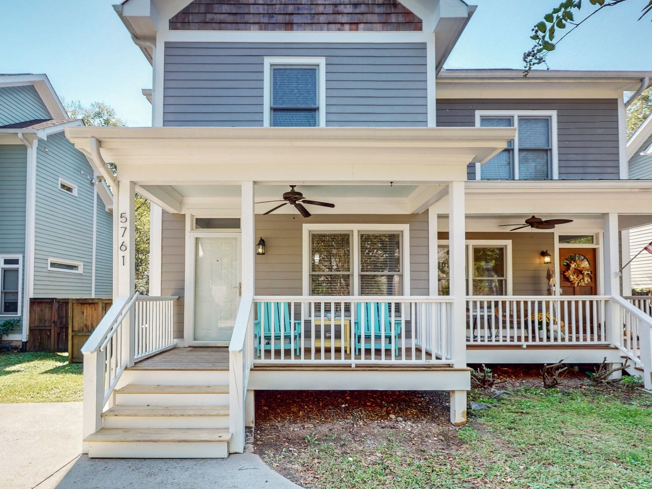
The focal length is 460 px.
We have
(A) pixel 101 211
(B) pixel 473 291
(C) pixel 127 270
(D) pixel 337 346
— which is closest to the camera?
(C) pixel 127 270

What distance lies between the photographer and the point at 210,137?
16.3 ft

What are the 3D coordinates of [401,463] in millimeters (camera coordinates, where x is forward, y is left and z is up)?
(4292, -693, -2028)

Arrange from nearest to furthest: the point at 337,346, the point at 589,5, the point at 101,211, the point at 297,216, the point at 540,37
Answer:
the point at 540,37 → the point at 589,5 → the point at 337,346 → the point at 297,216 → the point at 101,211

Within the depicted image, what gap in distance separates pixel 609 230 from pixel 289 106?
221 inches

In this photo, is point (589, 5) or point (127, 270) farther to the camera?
point (127, 270)

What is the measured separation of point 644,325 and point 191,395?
6.23 meters

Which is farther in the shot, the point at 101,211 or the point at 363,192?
the point at 101,211

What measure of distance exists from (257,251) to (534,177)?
5479 millimetres

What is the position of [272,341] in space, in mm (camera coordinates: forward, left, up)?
(5419, 646, -1155)

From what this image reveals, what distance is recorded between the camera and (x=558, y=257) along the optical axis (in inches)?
389

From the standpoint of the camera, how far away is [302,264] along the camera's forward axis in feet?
25.9

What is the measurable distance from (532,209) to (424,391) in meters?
3.47

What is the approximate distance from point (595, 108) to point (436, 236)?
4856mm

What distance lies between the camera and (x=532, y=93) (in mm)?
9064

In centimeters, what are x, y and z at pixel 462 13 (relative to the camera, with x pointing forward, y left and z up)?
(723, -211, 359)

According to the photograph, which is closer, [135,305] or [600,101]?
[135,305]

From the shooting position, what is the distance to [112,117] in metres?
25.6

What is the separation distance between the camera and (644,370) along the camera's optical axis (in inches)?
265

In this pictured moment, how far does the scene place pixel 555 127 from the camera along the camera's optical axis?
9.14 meters

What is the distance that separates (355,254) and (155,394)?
4.16 meters

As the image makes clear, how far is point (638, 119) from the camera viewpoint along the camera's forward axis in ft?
70.9

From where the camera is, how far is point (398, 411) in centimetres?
581
